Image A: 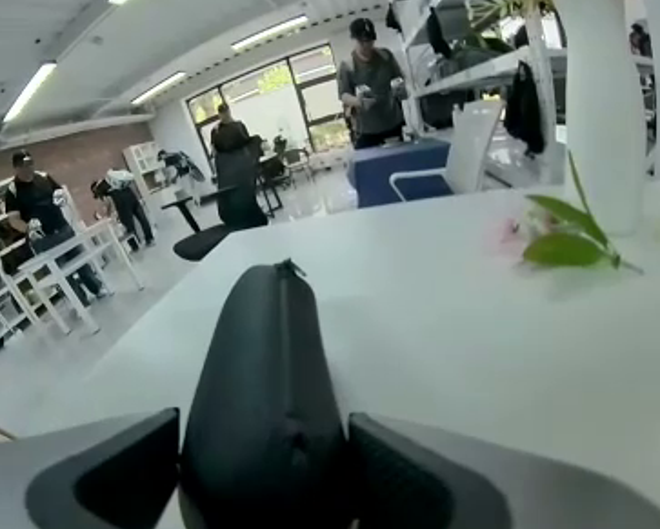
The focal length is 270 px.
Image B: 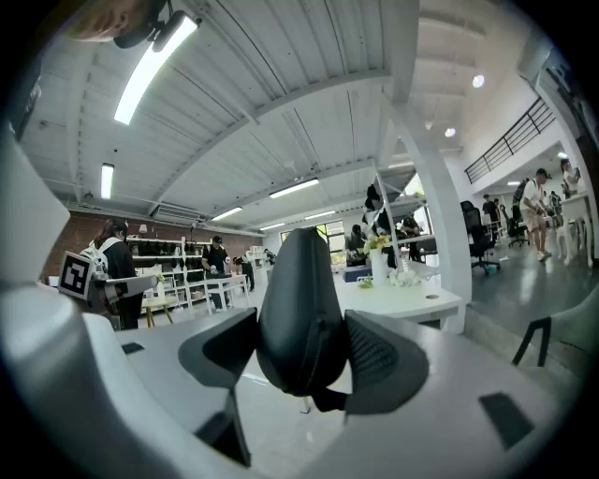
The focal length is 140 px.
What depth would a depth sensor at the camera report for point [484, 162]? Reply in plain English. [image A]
Measured from the camera, point [484, 162] is 0.90 m away.
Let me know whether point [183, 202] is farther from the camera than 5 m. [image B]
No.
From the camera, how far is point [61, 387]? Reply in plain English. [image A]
Point [61, 387] has a depth from the camera of 1.23 m.
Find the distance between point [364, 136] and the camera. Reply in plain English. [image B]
Relative to the camera, point [364, 136] sits at a depth of 2.12 m.
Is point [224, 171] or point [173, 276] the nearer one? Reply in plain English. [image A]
In the comparison between point [224, 171] and point [173, 276], the closer to the camera is point [224, 171].
